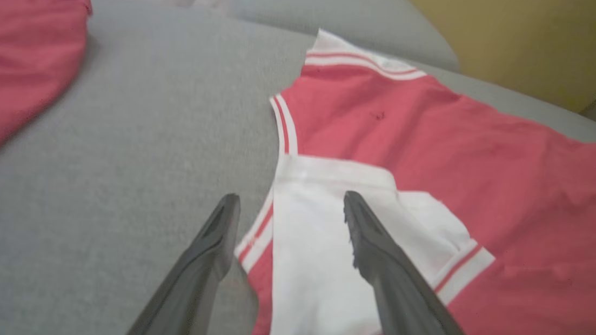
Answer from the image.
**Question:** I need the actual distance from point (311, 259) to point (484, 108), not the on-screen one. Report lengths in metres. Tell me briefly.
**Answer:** The distance separating point (311, 259) and point (484, 108) is roughly 0.292 metres.

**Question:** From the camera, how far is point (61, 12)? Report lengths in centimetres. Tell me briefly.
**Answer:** Measured from the camera, point (61, 12) is 20.9 centimetres away.

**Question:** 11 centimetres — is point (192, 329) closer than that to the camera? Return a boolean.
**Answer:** True

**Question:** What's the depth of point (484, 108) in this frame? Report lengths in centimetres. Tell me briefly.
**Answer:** From the lens, point (484, 108) is about 31.1 centimetres away.

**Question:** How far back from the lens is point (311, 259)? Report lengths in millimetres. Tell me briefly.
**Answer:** Point (311, 259) appears at a camera distance of 148 millimetres.

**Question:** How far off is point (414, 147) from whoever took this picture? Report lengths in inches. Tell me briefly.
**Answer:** In camera coordinates, point (414, 147) has a depth of 9.5 inches.

